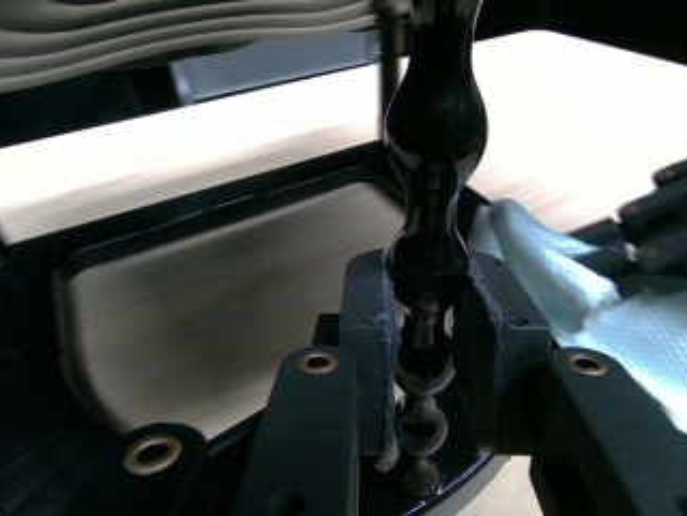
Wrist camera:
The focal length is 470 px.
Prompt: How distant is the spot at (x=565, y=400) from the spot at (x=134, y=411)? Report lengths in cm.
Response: Around 18.5 cm.

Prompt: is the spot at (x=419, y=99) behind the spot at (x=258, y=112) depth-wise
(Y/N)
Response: N

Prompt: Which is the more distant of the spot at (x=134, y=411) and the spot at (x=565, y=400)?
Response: The spot at (x=134, y=411) is deeper.

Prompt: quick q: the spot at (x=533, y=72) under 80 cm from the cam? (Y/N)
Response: Y

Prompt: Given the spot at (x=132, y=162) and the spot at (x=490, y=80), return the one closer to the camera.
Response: The spot at (x=132, y=162) is closest.

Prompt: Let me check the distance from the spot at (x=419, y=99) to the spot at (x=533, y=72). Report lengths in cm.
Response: Best guess: 48.6 cm.

